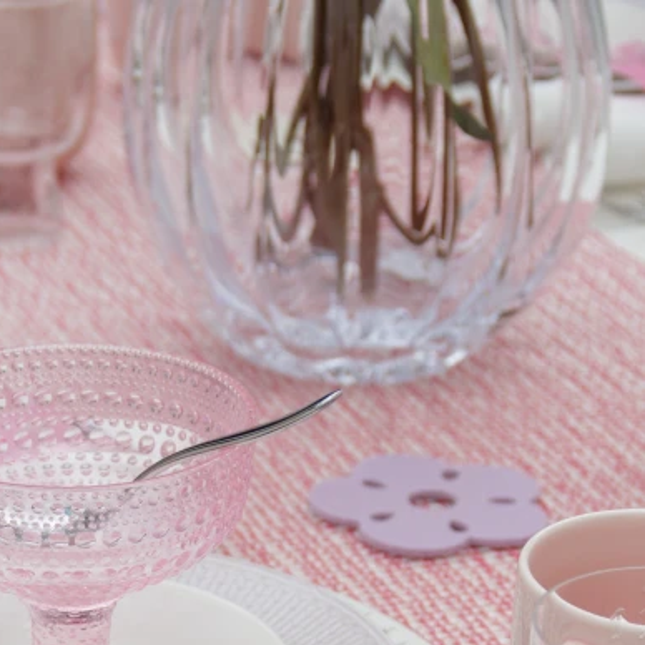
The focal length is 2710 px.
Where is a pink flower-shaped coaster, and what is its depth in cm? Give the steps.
Position in the image: (433, 506)
Edges: (310, 499), (544, 511)
Size in pixels = √((544 - 310)² + (511 - 499)²) = 234 px
Actual size ≈ 9.7 cm
Distance from the camera = focal length · actual size / size in pixels = 2710 · 9.7 / 234 = 112.3 cm
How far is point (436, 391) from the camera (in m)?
1.243
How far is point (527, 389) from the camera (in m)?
1.250
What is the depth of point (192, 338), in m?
1.318
